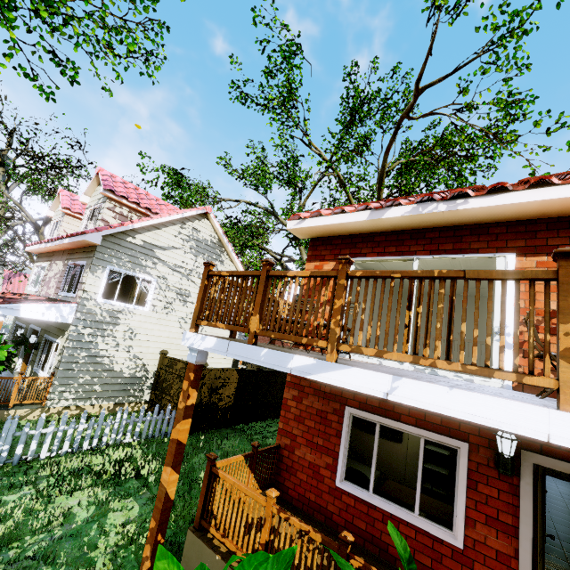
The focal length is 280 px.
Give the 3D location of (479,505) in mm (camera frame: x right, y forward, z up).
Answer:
(2790, 4086, -3160)

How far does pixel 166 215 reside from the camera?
12.4 meters

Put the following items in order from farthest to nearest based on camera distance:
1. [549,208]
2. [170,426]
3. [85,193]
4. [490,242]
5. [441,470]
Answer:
[85,193], [170,426], [441,470], [490,242], [549,208]

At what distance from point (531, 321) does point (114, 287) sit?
1602cm

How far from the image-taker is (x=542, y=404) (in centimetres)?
211

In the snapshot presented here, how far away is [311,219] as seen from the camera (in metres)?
6.45

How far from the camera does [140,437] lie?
29.4 feet

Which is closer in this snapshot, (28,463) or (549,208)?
(549,208)

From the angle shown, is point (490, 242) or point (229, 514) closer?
point (229, 514)

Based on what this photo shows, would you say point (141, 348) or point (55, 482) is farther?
point (141, 348)

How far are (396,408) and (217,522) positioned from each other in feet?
11.1

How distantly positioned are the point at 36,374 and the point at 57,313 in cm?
317

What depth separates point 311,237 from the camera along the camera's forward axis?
706 cm

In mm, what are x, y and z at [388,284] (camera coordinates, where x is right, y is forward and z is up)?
(3740, 10273, 16)

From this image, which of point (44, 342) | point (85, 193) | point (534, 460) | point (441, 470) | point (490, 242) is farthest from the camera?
point (85, 193)

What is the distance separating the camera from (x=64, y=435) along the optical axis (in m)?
8.37

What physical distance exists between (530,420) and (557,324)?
682 millimetres

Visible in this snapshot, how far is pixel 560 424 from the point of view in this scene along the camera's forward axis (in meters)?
1.77

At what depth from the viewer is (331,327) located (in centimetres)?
291

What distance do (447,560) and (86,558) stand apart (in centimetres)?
553

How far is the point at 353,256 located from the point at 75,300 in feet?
32.9

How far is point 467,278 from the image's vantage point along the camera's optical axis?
7.68ft

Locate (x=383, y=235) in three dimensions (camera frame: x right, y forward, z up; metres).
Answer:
(2.07, 6.00, 1.04)
